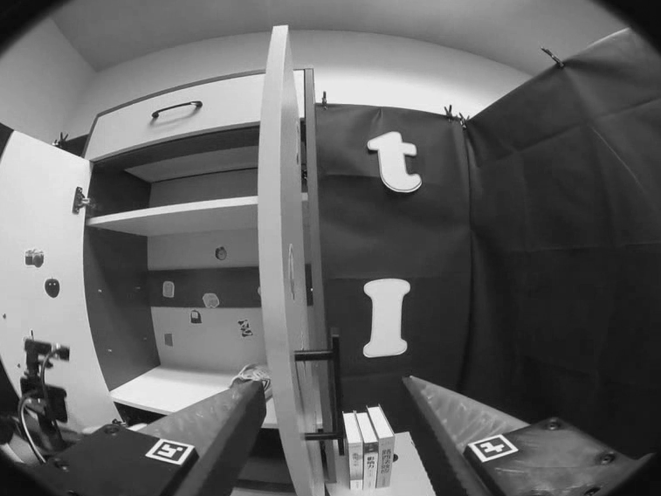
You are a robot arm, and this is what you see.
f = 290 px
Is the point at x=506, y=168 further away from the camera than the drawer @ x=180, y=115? yes
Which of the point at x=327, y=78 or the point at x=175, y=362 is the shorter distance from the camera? I'd say the point at x=175, y=362.
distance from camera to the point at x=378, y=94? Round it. Maybe 1.08 m.
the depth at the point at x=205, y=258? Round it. Its depth is about 0.72 m.
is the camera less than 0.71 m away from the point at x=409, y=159 no
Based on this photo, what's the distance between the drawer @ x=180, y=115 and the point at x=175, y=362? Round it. ~0.73 m
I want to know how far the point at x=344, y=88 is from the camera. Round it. I'd say 1.07 m.
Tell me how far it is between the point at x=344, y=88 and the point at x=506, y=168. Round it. About 0.79 m.
